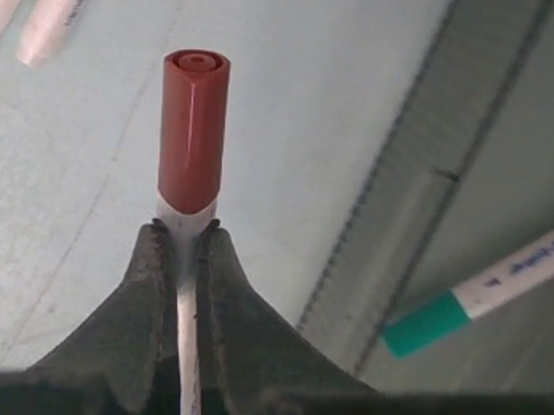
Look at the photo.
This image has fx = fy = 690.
* **depth at the spot at [510, 288]:** 265 millimeters.
* **depth at the spot at [146, 190]:** 236 millimeters.
* **depth at the spot at [273, 163]:** 241 millimeters.
* **depth at the spot at [339, 134]:** 240 millimeters.
* **depth at the spot at [160, 224]:** 140 millimeters.
* **depth at the spot at [35, 286]:** 245 millimeters.
